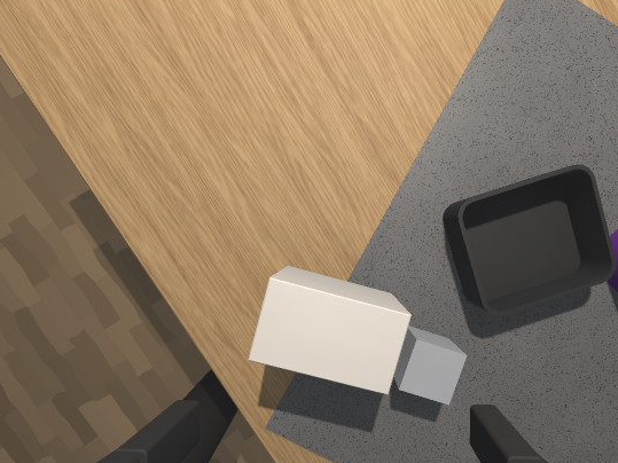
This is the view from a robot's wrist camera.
Q: Alignment to the tray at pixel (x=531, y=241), two components please: lateral and vertical.
A: right 15 cm; up 8 cm
Q: Alignment to the box at pixel (x=330, y=329), two components please: lateral and vertical.
A: left 1 cm; up 2 cm
Q: Alignment to point (x=546, y=306), two components please: lateral and vertical.
A: right 17 cm; up 2 cm
Q: Alignment to point (x=469, y=157), two components please: lateral and vertical.
A: right 10 cm; up 14 cm
Q: Report the distance point (x=546, y=306) lies ahead of the fingertips along the gripper's heading.
A: 15 cm
Q: Does the cube at pixel (x=429, y=366) appear on the left or right relative to the tool tip?
A: right
Q: Determine the axial distance between the fingertips and the cube at pixel (x=429, y=366).
A: 11 cm
